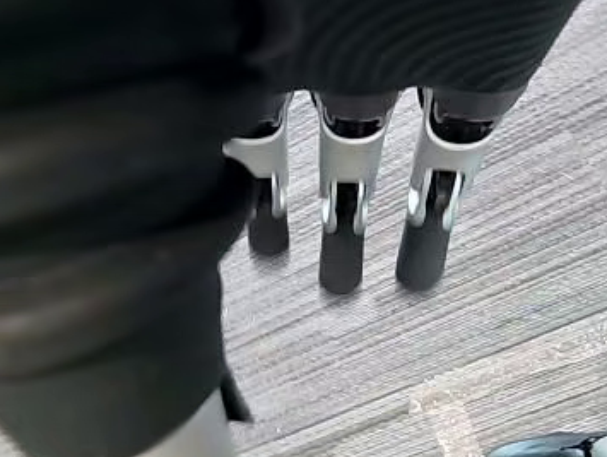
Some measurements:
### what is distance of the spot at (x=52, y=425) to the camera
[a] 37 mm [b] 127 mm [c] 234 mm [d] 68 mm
[d]

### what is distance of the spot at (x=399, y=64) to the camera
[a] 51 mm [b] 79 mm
[b]

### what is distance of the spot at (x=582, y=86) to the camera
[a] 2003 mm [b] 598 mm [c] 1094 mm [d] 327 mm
[b]

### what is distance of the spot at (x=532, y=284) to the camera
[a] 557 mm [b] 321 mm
[a]

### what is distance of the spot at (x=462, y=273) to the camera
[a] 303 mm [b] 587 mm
[b]

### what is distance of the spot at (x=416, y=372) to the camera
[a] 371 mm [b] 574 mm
[b]

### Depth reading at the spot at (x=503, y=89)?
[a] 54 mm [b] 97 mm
[b]

